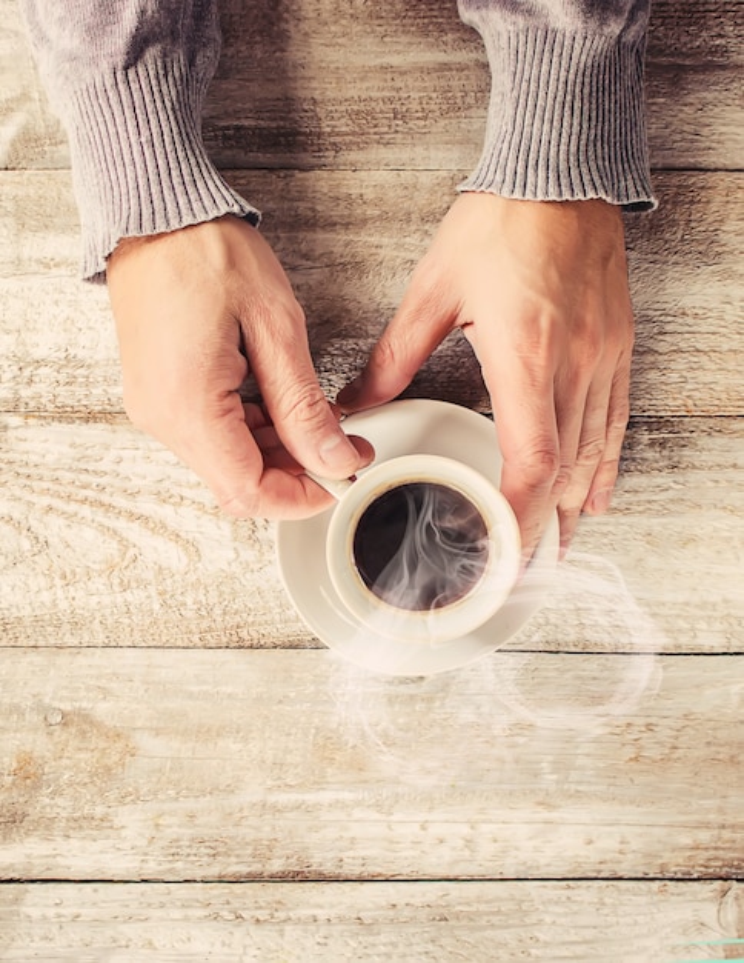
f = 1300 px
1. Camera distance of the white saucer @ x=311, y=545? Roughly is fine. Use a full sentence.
The depth of the white saucer @ x=311, y=545 is 65 centimeters.
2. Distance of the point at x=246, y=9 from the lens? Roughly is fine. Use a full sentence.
The point at x=246, y=9 lies at roughly 69 centimeters from the camera.
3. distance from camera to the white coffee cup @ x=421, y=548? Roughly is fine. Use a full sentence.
Relative to the camera, the white coffee cup @ x=421, y=548 sits at a depth of 65 centimeters.
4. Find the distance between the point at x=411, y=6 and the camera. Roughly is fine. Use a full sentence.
The distance from the camera to the point at x=411, y=6 is 69 centimeters.
